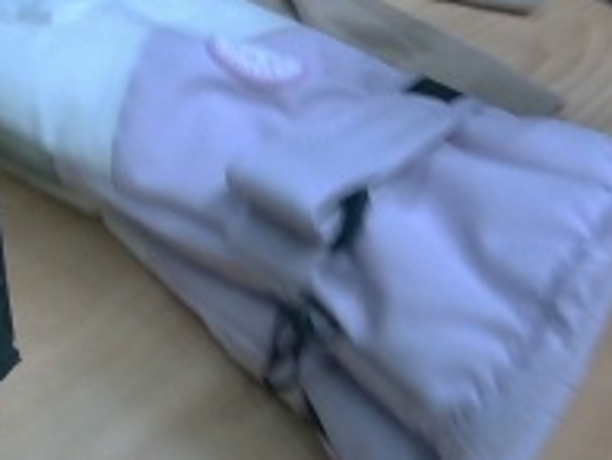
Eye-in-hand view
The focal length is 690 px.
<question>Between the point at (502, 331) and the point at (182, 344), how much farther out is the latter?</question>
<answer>The point at (182, 344) is 0.057 m farther back.</answer>
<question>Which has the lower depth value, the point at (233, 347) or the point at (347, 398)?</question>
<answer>The point at (347, 398), it seems.</answer>
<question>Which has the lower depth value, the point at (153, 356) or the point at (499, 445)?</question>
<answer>The point at (499, 445), I think.</answer>
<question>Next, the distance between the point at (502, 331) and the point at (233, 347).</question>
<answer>It's about 0.081 m.</answer>
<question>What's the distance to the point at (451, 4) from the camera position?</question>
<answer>I'd say 0.400 m.</answer>
